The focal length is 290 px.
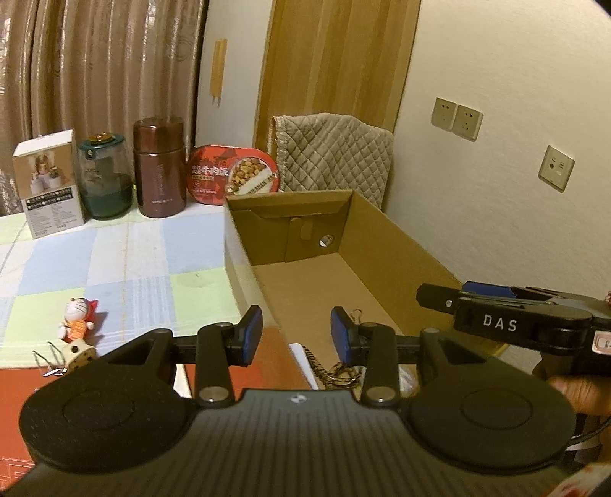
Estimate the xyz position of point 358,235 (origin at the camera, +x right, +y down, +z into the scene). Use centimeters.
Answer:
(9.8, -1.3, 45.9)

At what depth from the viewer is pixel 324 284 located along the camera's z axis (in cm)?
45.3

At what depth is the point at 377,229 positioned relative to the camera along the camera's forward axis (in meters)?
0.41

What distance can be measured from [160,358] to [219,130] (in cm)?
99.1

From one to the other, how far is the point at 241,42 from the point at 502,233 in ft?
2.99

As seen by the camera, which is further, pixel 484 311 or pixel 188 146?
pixel 188 146

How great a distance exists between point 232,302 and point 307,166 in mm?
457

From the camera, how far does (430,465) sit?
0.04 meters

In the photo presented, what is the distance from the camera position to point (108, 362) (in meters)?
0.07

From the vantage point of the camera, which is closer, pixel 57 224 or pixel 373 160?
pixel 57 224

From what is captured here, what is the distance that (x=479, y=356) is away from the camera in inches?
2.72

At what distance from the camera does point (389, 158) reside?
850 mm

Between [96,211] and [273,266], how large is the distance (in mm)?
387

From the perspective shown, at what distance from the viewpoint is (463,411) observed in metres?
0.05

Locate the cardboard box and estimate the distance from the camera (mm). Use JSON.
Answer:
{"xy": [305, 244], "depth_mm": 479}

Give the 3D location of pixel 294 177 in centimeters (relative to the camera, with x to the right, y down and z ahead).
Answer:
(-0.8, -17.0, 72.4)

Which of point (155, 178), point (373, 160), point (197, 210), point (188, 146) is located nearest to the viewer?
point (155, 178)

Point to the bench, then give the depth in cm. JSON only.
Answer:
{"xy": [114, 260], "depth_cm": 41.4}

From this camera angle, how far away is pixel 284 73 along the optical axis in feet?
2.02
